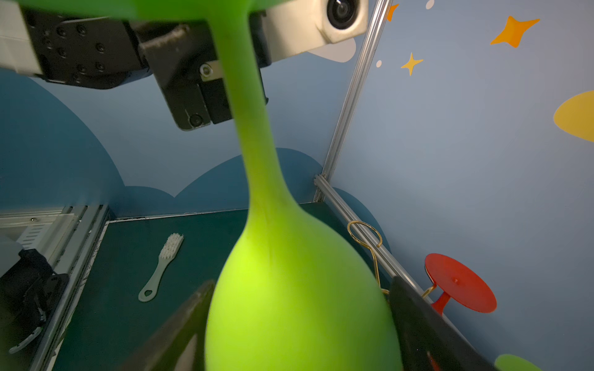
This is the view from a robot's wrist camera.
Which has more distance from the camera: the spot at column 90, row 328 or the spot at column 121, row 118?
The spot at column 121, row 118
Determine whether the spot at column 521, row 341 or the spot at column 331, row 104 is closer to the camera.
The spot at column 521, row 341
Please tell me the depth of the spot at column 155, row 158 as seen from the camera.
59.9 centimeters
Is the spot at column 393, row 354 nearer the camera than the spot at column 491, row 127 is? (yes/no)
Yes
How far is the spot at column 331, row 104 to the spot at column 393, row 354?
73.8 centimeters
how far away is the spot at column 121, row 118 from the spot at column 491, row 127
84.5 centimeters
